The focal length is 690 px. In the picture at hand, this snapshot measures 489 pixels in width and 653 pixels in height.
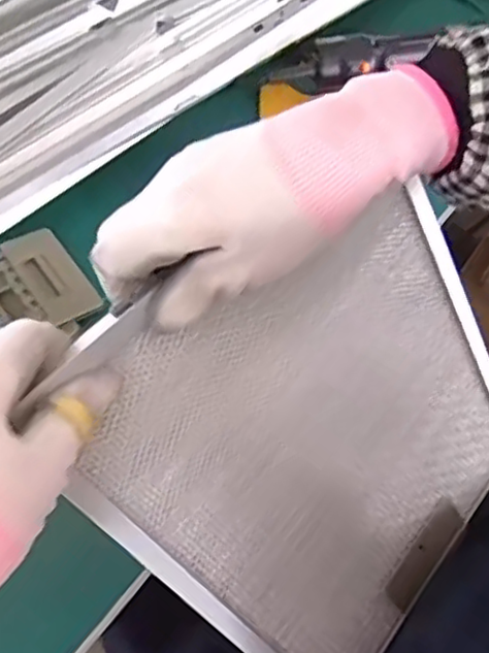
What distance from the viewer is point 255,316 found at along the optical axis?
0.364 m

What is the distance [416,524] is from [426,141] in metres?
0.316

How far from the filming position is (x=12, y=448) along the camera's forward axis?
26.5 cm

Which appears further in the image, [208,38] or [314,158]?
[208,38]

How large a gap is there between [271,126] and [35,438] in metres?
0.160

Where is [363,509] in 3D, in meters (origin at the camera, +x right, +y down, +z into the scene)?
(0.081, 0.122, 0.463)

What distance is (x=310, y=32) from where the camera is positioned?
0.592 meters

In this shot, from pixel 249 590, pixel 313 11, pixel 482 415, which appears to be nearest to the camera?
pixel 249 590

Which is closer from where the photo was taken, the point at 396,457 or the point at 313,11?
the point at 396,457

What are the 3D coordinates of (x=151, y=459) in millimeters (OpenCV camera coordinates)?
(-45, 66, 351)

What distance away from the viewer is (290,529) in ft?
1.397

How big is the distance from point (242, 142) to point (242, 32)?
32.2cm

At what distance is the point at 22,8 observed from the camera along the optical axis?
0.540 metres

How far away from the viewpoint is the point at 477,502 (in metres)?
0.543

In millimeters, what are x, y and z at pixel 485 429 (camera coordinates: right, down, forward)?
(190, 81, 534)

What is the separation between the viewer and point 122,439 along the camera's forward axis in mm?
337

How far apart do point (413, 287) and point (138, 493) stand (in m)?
0.214

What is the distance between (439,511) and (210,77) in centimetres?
38.7

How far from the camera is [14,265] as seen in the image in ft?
1.774

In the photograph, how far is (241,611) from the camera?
0.410m

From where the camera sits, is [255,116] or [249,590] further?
[255,116]

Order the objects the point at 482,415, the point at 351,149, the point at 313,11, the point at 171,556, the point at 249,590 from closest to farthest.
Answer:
1. the point at 351,149
2. the point at 171,556
3. the point at 249,590
4. the point at 482,415
5. the point at 313,11

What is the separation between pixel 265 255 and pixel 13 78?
1.118ft
